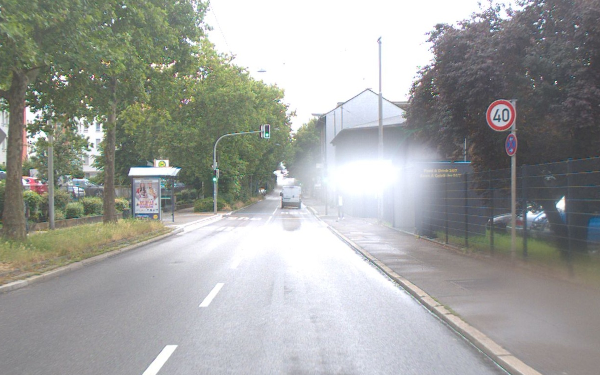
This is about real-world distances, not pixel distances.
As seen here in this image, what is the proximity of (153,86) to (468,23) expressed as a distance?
1642 centimetres

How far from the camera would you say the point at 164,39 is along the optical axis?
90.2 feet

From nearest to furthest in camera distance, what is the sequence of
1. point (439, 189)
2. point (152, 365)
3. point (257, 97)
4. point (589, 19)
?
point (152, 365), point (589, 19), point (439, 189), point (257, 97)

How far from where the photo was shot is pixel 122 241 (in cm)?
2374

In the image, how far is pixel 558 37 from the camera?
54.4 feet

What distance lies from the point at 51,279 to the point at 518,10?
39.2 feet

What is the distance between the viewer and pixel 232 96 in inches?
2525

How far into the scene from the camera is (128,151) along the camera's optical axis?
71.6 m

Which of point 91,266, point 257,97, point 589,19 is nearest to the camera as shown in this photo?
point 589,19

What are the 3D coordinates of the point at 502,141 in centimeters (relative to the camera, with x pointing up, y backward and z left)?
(99, -1827, -466)

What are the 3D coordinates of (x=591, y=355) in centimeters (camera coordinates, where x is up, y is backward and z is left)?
(-145, -718, -265)

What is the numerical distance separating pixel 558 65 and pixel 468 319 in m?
8.18

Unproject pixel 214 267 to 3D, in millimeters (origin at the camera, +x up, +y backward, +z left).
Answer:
(-1665, -17271, 1856)

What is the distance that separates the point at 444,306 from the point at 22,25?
9.09 m

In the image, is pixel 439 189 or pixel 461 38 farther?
pixel 439 189

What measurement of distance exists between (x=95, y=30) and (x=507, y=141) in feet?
34.5

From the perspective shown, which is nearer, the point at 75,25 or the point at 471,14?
the point at 75,25

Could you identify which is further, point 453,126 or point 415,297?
point 453,126

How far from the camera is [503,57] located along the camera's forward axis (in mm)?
15912

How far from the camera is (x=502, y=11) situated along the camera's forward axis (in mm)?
18633

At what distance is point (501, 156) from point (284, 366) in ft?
41.5

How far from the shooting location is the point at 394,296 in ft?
40.5

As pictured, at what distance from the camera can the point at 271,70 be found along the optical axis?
37.6 metres
